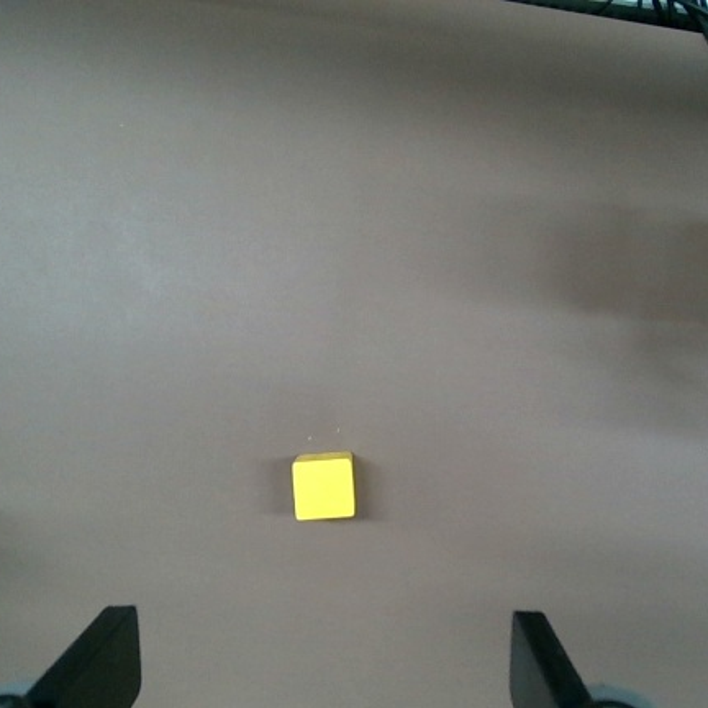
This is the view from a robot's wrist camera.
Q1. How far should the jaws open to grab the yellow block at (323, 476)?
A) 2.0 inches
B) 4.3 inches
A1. A

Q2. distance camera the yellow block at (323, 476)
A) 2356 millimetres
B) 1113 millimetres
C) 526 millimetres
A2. C

